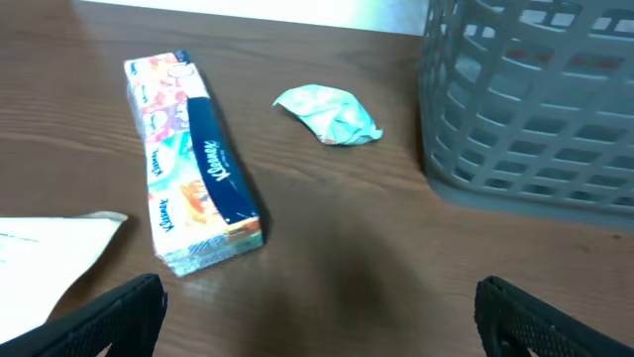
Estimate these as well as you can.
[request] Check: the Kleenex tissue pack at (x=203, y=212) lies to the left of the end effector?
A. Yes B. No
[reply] A
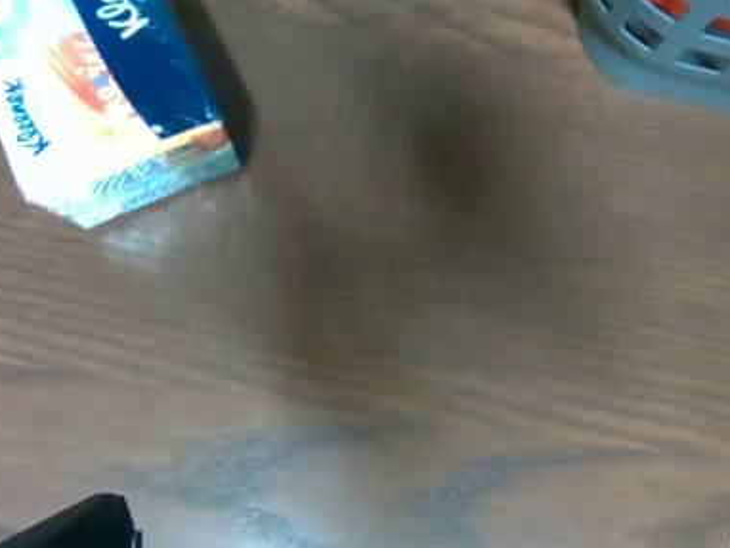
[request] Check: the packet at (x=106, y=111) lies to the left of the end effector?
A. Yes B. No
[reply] A
